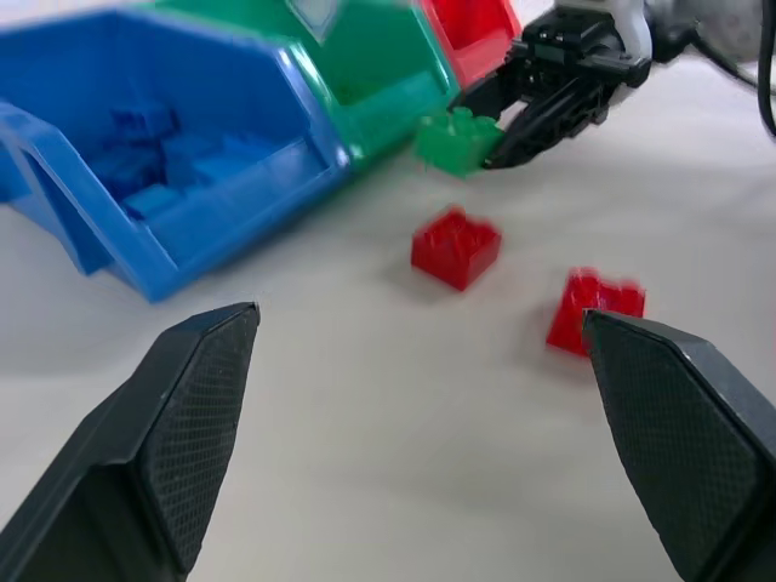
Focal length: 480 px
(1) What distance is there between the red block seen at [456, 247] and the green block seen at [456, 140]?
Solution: ~2.6 inches
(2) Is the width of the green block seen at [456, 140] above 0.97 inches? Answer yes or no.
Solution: yes
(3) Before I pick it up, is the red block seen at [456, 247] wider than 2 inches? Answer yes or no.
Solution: no
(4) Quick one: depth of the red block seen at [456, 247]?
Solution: ~8.6 inches
